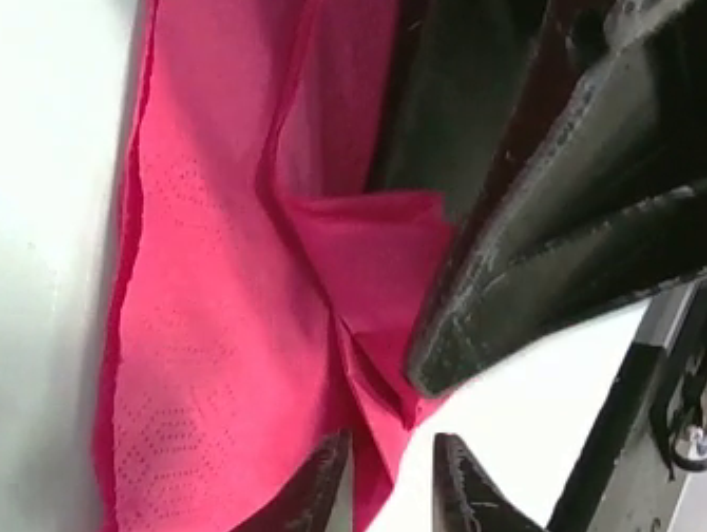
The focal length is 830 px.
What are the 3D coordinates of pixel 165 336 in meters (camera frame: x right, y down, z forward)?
(-0.035, 0.014, 0.158)

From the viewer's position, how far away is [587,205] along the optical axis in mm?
158

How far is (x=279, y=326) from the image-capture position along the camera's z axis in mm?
184

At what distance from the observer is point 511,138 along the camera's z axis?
0.484 ft

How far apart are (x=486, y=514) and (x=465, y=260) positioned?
0.06 meters

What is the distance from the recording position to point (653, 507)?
0.44 meters

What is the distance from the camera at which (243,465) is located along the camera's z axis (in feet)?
0.58

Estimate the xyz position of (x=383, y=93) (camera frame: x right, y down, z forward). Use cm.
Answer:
(0.7, -3.8, 19.1)

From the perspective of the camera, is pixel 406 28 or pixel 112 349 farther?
pixel 406 28

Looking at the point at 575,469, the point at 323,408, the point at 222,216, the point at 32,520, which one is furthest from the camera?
the point at 575,469

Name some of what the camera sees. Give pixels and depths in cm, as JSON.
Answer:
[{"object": "napkin", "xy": [224, 286], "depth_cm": 16.9}]

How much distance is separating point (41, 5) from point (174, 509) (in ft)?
0.30

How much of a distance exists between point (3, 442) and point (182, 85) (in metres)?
0.07

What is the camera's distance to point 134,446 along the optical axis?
0.15 metres

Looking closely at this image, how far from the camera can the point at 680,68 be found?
14.8cm

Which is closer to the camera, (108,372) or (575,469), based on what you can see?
(108,372)

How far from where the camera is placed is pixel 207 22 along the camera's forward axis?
0.16m

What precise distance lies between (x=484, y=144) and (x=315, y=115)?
39mm
